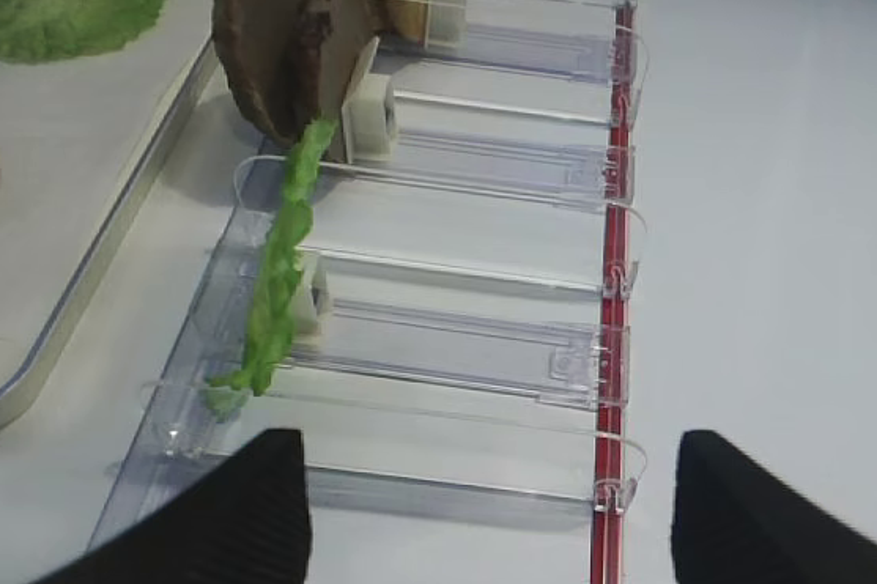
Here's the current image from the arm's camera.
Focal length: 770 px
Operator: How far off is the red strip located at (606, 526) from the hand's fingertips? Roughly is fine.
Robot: It's 18cm.
